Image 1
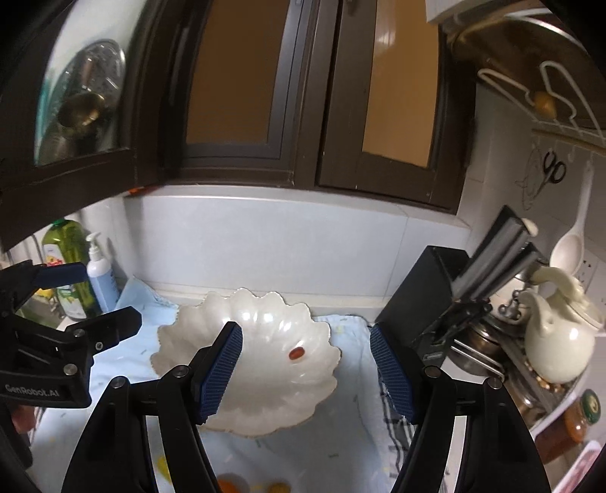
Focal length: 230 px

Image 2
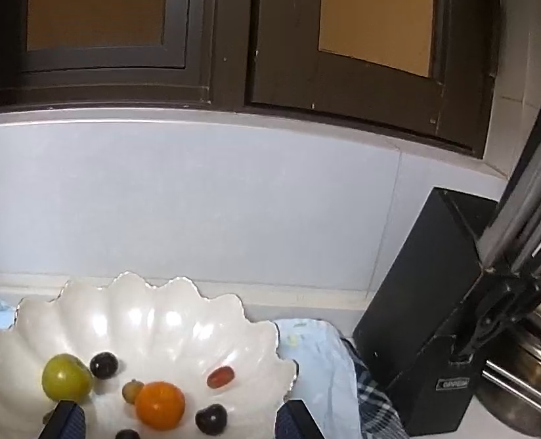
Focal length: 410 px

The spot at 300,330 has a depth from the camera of 43.6 cm.
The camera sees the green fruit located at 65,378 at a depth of 28.9 cm.
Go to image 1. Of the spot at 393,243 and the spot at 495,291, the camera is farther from the spot at 393,243.
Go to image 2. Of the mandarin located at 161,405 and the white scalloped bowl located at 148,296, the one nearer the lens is the mandarin.
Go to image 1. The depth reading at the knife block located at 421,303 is 31.8 cm.
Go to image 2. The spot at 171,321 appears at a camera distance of 41.7 cm.
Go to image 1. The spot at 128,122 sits 24.5 cm from the camera.
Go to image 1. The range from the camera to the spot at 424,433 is 4.5 cm.
